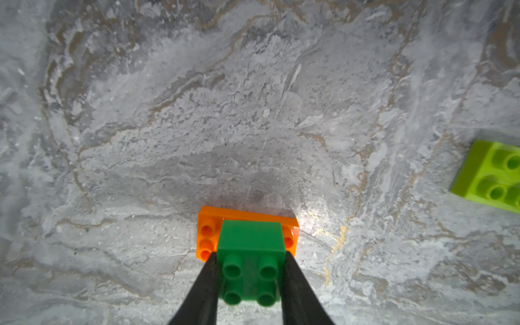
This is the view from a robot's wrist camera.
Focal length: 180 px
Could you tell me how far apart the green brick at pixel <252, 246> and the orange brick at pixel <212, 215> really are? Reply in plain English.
From the green brick at pixel <252, 246> to the orange brick at pixel <212, 215> it is 1.6 inches.
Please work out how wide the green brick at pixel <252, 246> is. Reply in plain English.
To grasp the green brick at pixel <252, 246>, the gripper must open about 1.2 inches.
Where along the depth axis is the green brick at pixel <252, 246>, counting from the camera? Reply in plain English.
The green brick at pixel <252, 246> is at a depth of 3.2 inches.
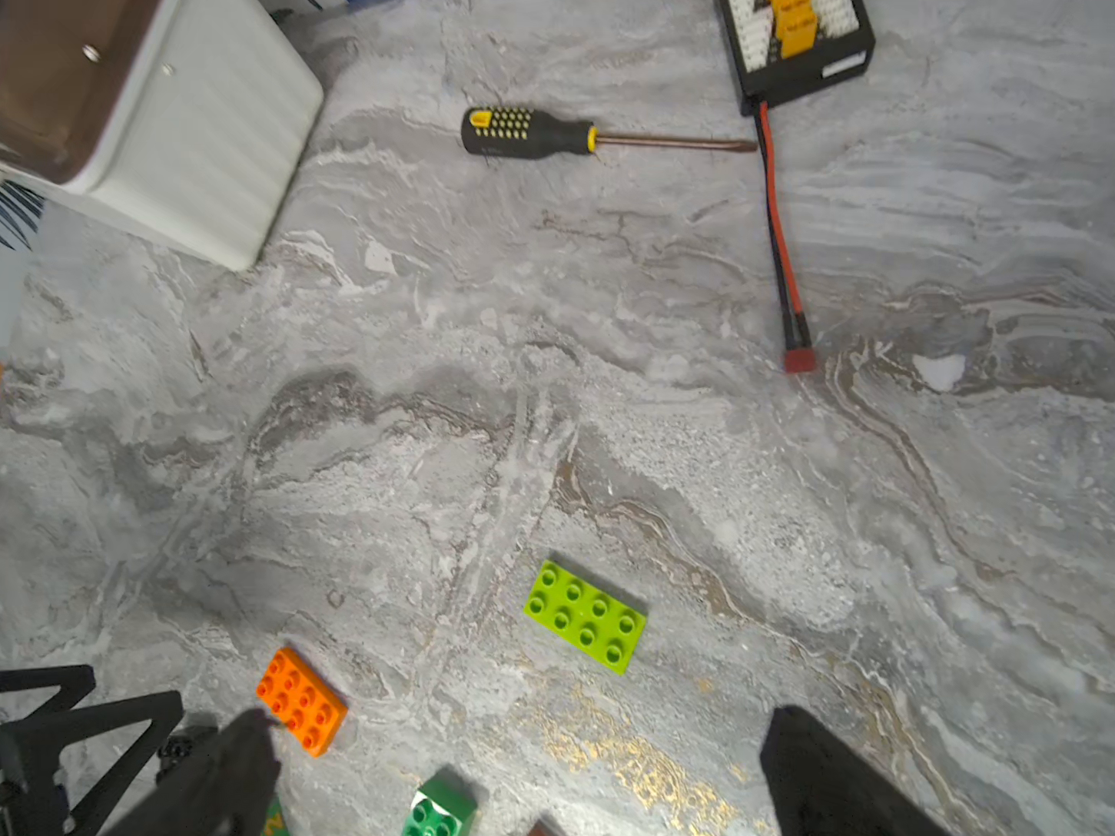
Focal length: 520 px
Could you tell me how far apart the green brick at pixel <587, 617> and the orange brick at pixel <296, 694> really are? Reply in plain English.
From the green brick at pixel <587, 617> to the orange brick at pixel <296, 694> it is 8.0 inches.
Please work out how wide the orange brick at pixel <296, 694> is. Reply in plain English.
To grasp the orange brick at pixel <296, 694>, the gripper must open about 1.5 inches.
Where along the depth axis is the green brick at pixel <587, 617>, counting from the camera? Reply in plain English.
The green brick at pixel <587, 617> is at a depth of 11.3 inches.
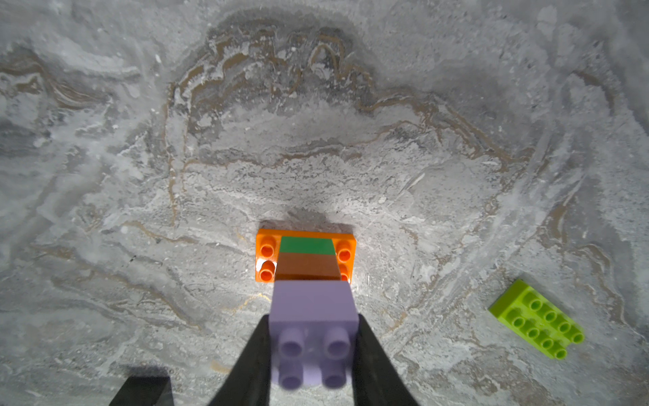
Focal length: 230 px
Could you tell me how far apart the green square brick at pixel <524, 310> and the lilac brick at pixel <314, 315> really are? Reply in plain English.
From the green square brick at pixel <524, 310> to the lilac brick at pixel <314, 315> it is 7.0 inches.
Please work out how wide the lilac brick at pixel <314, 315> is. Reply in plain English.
To grasp the lilac brick at pixel <314, 315>, the gripper must open about 1.2 inches.
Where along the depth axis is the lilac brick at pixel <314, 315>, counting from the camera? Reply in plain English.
The lilac brick at pixel <314, 315> is at a depth of 3.1 inches.
